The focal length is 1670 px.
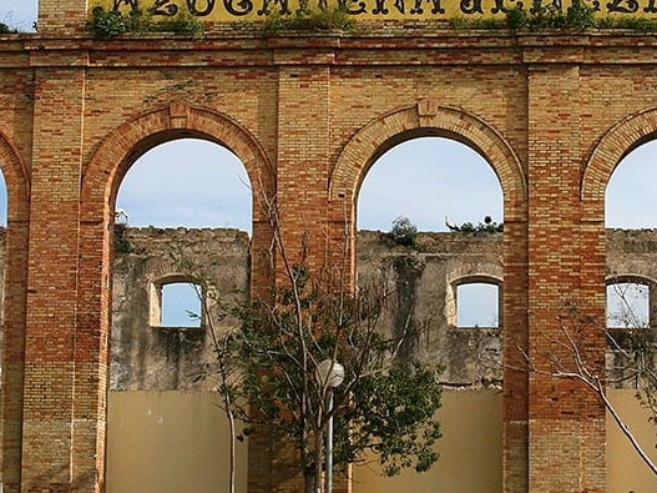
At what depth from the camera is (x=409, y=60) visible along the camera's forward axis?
81.3ft

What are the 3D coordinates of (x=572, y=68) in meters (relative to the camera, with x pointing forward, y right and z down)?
(24.39, 3.60, -2.63)

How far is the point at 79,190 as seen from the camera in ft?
82.5

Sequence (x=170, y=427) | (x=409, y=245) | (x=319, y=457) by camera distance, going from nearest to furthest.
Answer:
(x=319, y=457)
(x=170, y=427)
(x=409, y=245)

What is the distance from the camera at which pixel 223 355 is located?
71.9 feet

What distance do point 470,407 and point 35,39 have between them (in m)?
8.58

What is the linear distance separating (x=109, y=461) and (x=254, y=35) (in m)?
6.75

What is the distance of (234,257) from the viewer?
36134 millimetres

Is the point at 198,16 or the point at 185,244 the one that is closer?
the point at 198,16

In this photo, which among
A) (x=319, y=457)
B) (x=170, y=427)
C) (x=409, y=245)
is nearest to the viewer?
(x=319, y=457)

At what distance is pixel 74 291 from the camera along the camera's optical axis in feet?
81.8

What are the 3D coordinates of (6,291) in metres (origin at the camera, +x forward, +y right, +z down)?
(25.39, -4.78, 0.66)

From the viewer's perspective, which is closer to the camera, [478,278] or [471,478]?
[471,478]

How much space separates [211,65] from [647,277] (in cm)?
1341

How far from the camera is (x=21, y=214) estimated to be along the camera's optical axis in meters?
25.4

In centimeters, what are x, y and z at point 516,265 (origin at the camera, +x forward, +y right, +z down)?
(2434, 275, 28)

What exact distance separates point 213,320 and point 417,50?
39.7 ft

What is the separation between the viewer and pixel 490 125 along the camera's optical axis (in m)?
24.6

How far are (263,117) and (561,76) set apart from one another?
14.8ft

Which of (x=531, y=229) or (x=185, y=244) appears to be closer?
(x=531, y=229)

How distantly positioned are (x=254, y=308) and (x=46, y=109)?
4786mm

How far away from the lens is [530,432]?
23.8 m

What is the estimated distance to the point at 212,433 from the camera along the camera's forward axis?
25.4 m
